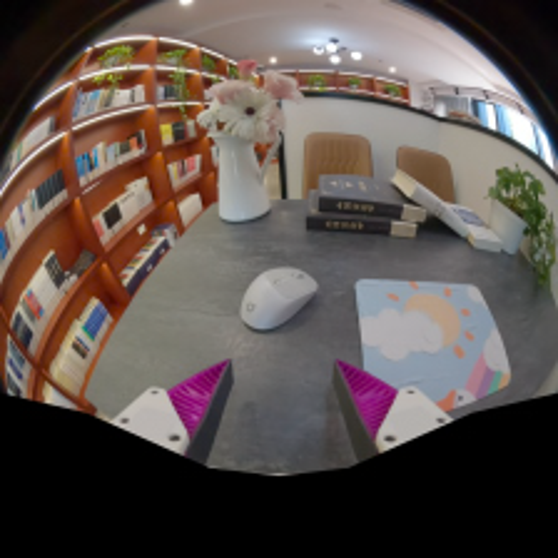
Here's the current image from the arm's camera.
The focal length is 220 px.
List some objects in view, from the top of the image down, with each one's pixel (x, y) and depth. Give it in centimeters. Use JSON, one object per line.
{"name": "brown chair", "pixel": [325, 153], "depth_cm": 109.5}
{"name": "brown chair", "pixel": [432, 170], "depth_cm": 82.0}
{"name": "black book", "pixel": [337, 193], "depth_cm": 40.7}
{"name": "white pitcher vase", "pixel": [242, 195], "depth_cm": 45.0}
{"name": "black book", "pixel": [315, 220], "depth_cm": 41.2}
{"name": "white computer mouse", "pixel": [275, 297], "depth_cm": 25.1}
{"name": "blue mouse pad", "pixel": [444, 342], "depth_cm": 20.8}

